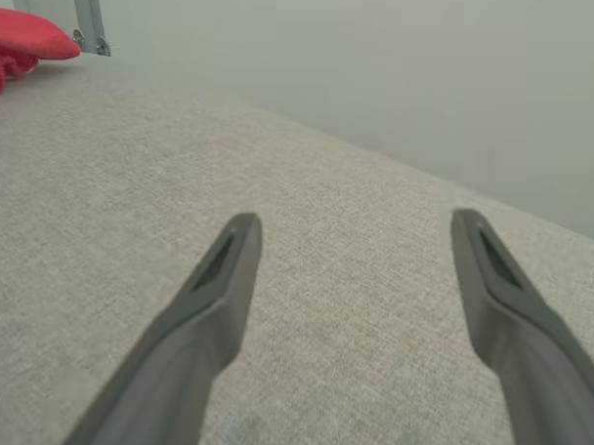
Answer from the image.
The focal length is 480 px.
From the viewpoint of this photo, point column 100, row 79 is 39 cm away.
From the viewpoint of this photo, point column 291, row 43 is 64 cm away.
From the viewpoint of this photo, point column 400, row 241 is 22 cm away.
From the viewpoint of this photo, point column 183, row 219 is 23 cm away.
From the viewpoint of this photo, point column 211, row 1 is 69 cm away.
